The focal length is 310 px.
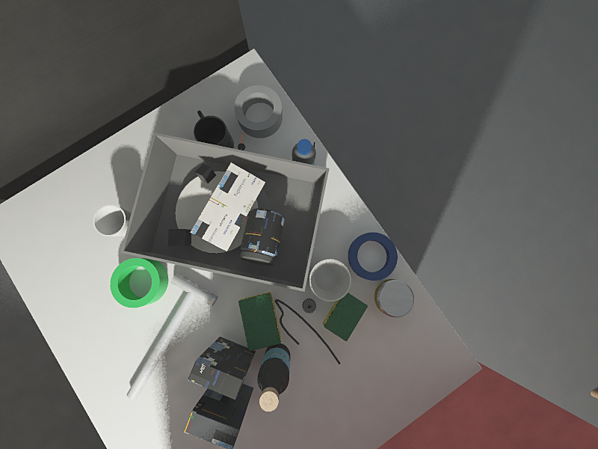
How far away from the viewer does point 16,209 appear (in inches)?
29.37

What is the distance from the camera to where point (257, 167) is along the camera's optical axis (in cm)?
72.8

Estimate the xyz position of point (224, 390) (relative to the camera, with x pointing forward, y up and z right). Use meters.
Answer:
(0.537, -0.291, -0.131)

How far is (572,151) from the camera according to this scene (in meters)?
1.500

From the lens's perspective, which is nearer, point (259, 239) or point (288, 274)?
point (259, 239)

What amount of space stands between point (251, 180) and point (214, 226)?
12.6 centimetres

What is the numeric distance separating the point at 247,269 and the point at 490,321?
1250 mm

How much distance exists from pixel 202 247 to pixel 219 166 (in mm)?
205

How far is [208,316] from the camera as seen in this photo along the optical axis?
2.364 feet

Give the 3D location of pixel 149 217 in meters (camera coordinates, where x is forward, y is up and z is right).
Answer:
(0.694, 0.016, -0.339)

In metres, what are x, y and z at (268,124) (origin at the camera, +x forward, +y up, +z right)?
(0.728, 0.238, -0.072)

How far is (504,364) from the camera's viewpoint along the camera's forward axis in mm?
1377

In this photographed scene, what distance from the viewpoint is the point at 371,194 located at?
4.803 feet

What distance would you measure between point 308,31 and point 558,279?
1.704m

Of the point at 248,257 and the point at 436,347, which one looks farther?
the point at 436,347

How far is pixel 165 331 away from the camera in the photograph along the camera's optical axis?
0.693 metres

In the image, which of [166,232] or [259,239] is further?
[166,232]

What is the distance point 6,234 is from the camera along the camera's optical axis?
2.423 feet

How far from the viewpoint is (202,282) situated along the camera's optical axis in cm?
73.0

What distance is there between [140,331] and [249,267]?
0.293m

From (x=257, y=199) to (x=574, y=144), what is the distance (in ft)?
5.496
